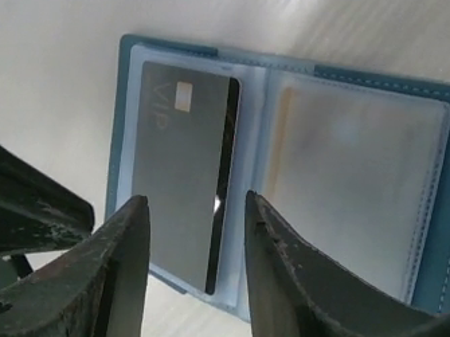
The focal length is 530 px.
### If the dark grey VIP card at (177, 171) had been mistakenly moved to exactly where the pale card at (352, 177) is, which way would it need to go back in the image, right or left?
Left

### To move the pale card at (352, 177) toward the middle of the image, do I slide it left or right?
Left

